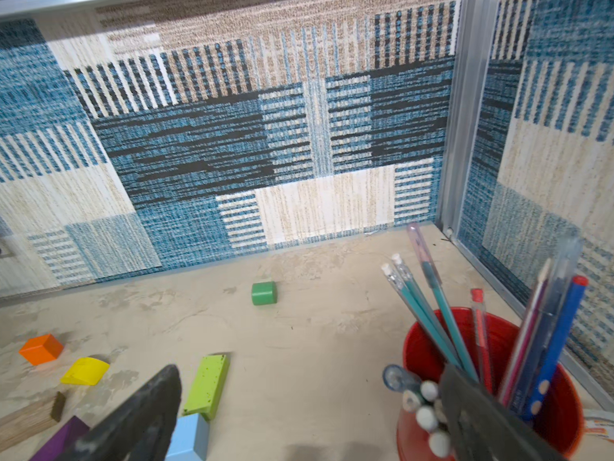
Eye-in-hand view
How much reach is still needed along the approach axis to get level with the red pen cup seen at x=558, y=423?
3.0 centimeters
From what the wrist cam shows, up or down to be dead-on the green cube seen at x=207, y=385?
down
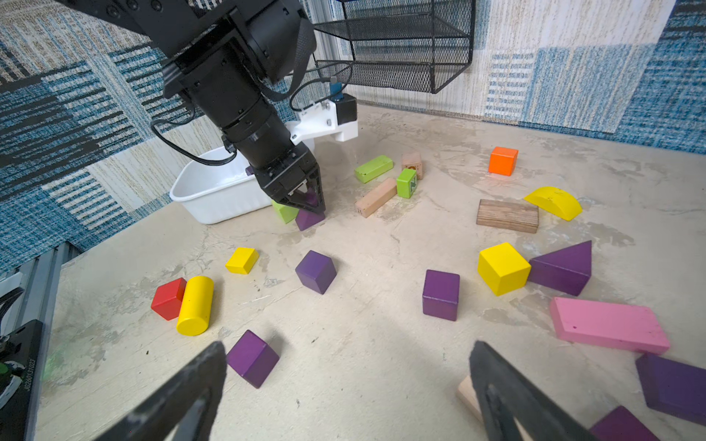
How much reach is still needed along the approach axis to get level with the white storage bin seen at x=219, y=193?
29.2 centimeters
